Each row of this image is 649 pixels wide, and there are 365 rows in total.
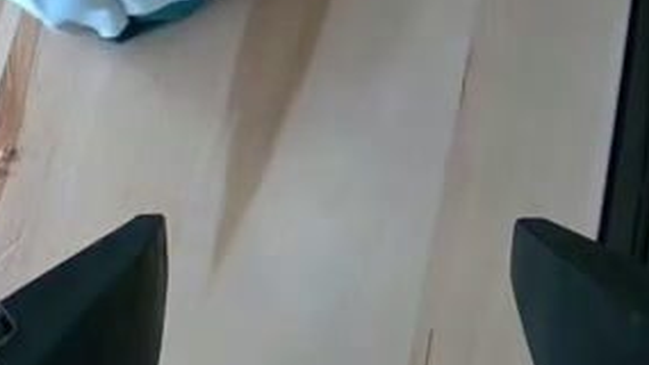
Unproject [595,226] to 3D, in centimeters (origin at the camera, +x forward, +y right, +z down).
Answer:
(25.5, 9.0, 1.4)

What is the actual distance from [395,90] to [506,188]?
0.052 meters

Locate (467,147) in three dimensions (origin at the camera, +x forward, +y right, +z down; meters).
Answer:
(0.263, 0.049, -0.013)

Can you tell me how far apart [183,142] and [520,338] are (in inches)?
5.35

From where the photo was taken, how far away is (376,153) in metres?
0.266

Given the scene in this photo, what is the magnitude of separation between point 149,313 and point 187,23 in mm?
205

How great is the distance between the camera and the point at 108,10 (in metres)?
0.231

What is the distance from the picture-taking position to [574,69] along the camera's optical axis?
264 millimetres

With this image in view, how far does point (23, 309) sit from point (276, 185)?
196mm

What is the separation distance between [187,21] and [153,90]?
0.098 feet

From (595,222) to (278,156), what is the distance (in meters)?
0.110

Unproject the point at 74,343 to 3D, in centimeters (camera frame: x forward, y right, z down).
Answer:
(6.9, -2.4, 1.5)

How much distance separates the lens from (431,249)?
259 mm

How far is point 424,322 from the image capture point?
0.256 meters

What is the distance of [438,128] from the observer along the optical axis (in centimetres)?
26.5

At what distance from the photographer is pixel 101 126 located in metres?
0.278

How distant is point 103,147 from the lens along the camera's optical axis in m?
0.277

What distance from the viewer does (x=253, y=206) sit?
268 mm

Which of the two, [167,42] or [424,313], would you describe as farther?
[167,42]

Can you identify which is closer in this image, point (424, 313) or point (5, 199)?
point (424, 313)
